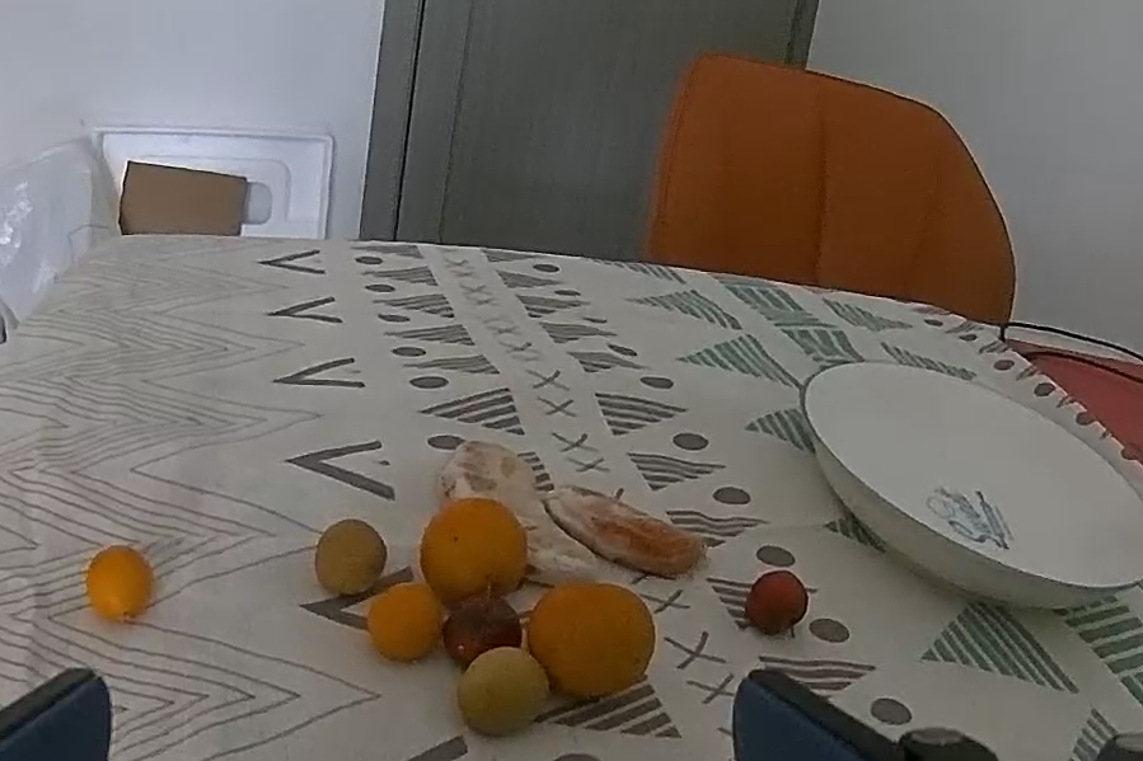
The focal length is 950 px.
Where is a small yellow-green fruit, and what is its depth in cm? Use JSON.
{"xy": [502, 691], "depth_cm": 28.0}
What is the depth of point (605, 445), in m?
0.451
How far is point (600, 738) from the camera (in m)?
0.288
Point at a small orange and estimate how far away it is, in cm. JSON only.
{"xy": [474, 548], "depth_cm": 32.5}
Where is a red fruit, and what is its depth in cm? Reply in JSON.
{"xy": [778, 600], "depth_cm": 33.5}
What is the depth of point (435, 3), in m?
1.659
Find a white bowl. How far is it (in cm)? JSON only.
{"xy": [969, 484], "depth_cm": 45.7}
